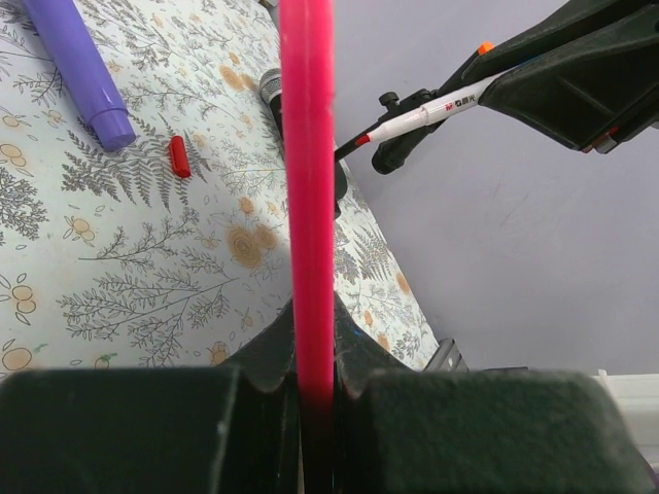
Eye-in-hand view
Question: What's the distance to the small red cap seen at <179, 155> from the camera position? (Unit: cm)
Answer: 36 centimeters.

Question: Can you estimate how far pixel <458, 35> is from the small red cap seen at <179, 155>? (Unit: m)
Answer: About 0.54 meters.

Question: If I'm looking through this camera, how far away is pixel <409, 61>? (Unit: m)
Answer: I'd say 0.71 meters.

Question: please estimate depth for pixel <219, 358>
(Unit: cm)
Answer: 31 centimeters from the camera.

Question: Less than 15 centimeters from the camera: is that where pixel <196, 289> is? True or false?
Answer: False.

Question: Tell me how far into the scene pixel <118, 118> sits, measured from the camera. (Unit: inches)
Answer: 12 inches, roughly.

